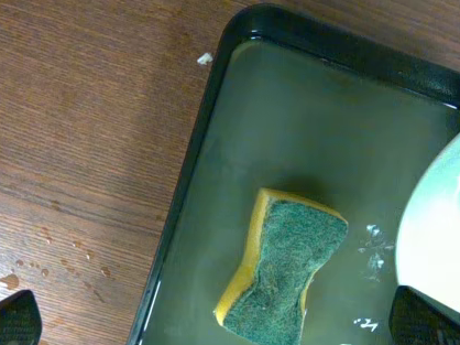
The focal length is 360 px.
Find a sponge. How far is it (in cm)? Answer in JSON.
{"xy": [296, 236], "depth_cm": 21.7}
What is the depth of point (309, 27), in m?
0.20
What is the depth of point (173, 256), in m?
0.24
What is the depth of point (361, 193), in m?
0.24
